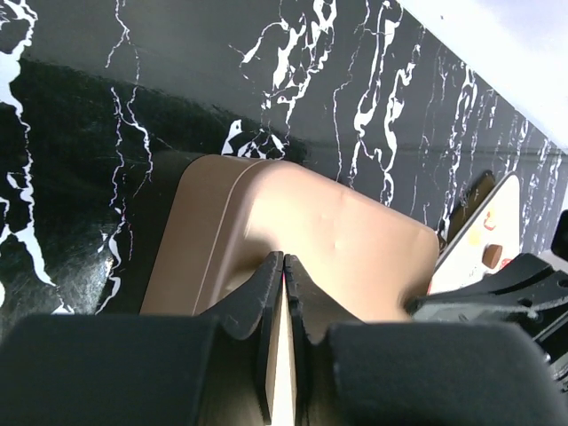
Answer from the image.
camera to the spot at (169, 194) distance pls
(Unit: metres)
0.184
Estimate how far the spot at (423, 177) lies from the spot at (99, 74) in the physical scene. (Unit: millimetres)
301
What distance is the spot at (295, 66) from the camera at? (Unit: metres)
0.222
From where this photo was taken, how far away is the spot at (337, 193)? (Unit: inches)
6.8
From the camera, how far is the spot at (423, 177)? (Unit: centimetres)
35.3
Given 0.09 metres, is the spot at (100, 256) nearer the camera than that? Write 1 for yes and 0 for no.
0
